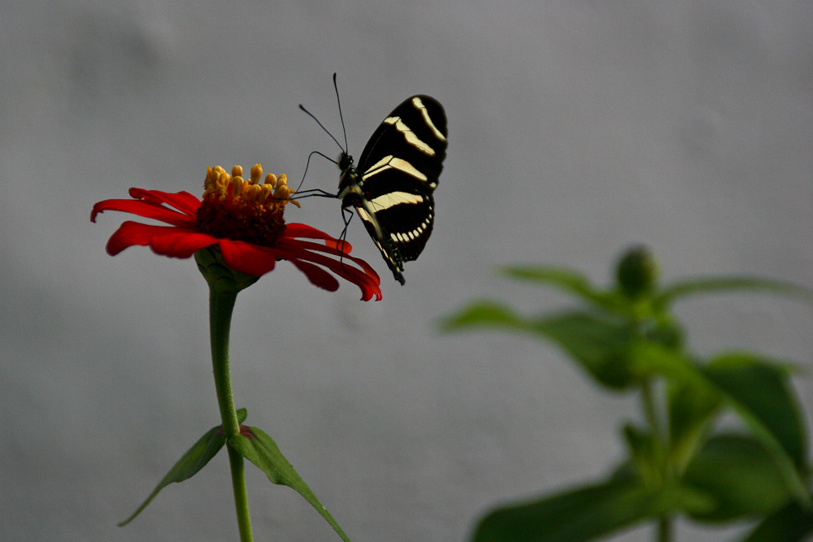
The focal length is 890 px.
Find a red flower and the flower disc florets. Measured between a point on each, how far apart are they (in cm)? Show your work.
Red flower: pixel (239, 230), depth ≈ 19.5 cm
Flower disc florets: pixel (244, 205), depth ≈ 19.8 cm
Difference in the image plane ≈ 0.6 cm
Depth difference = 19.8 - 19.5 = 0.3 cm
Distance = √(difference in the image plane² + depth difference²) = √(0.6² + 0.3²) = 0.7 cm
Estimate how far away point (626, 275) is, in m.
0.126
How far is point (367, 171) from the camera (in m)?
0.262
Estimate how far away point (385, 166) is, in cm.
26.3
